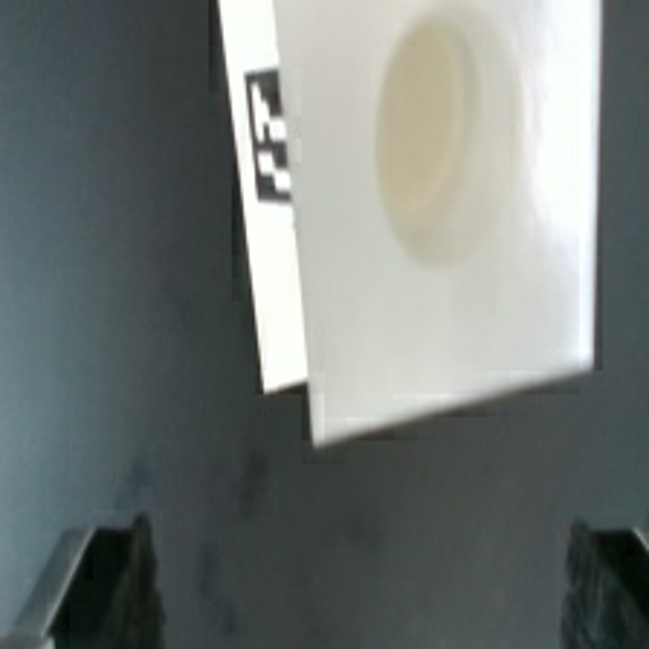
From the viewpoint, the spot at pixel (94, 508) is farther than the spot at pixel (262, 53) by approximately two centimetres.
In camera coordinates, the spot at pixel (155, 82) has a depth of thirteen centimetres.
The estimated depth of the spot at pixel (398, 601) from the camera is seventeen centimetres.
A string stretched from the spot at pixel (398, 601) to the spot at pixel (262, 53) would measure twelve centimetres.
Measured from the camera, the spot at pixel (241, 592) is seventeen centimetres away.
